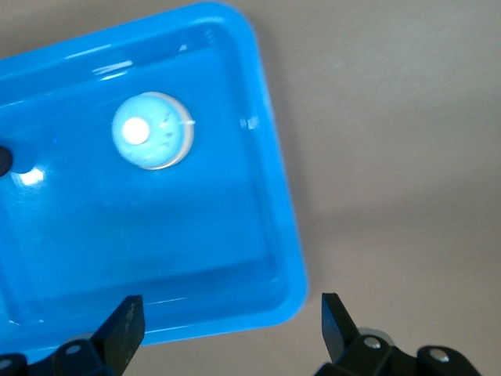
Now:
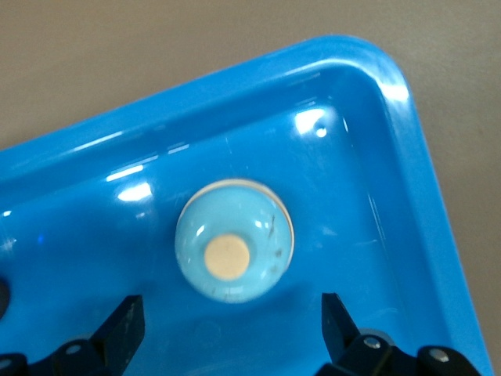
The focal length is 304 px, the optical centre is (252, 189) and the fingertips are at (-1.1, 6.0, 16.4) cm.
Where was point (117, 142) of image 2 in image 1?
[90, 55]
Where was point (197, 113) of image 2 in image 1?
[135, 42]
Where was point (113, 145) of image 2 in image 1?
[88, 57]
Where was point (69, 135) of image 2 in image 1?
[60, 48]
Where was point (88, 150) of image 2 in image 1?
[72, 59]
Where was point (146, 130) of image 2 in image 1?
[107, 49]
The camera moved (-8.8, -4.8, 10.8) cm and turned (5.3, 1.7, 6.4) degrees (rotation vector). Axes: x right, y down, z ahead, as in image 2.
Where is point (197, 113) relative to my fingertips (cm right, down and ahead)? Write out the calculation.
In image 1: (135, 42)
Lens distortion: small
Without the rotation = (135, 42) rotated by (-5.3, -1.7, -6.4) degrees = (115, 88)
Shift in x = 115 − 197 = -82 px
Pixels from centre = 115 − 252 = -137 px
Depth = (focal length × move right − pixels from centre × move ahead) ÷ shift = (304 × (-8.8) − (-137) × 10.8) ÷ (-82) = (-2675.2 − (-1479.6)) ÷ (-82) = -1195.6 ÷ (-82) = 14.6 cm
Right of the camera = (x − centre x) × depth ÷ focal length = (197 − 252) × 14.6 ÷ 304 = -2.6 cm
Down from the camera = (y − centre y) × depth ÷ focal length = (113 − 189) × 14.6 ÷ 304 = -3.6 cm
From the fingertips = (right, down, depth) − fingertips = (-2.6, -3.6, 14.6) − (-1.1, 6.0, 16.4) = (-1.5, -9.6, -1.8) cm
Between the fingers? no
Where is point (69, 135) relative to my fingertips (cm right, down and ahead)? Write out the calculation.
In image 1: (60, 48)
Lens distortion: small
Without the rotation = (60, 48) rotated by (-5.3, -1.7, -6.4) degrees = (41, 100)
Shift in y = 100 − 135 = -35 px
Pixels from centre = 100 − 189 = -89 px
Depth = (focal length × move down − pixels from centre × move ahead) ÷ shift = (304 × (-4.8) − (-89) × 10.8) ÷ (-35) = (-1459.2 − (-961.2)) ÷ (-35) = -498 ÷ (-35) = 14.2 cm
Right of the camera = (x − centre x) × depth ÷ focal length = (69 − 252) × 14.2 ÷ 304 = -8.5 cm
Down from the camera = (y − centre y) × depth ÷ focal length = (135 − 189) × 14.2 ÷ 304 = -2.5 cm
From the fingertips = (right, down, depth) − fingertips = (-8.5, -2.5, 14.2) − (-1.1, 6.0, 16.4) = (-7.4, -8.5, -2.2) cm
Between the fingers? no
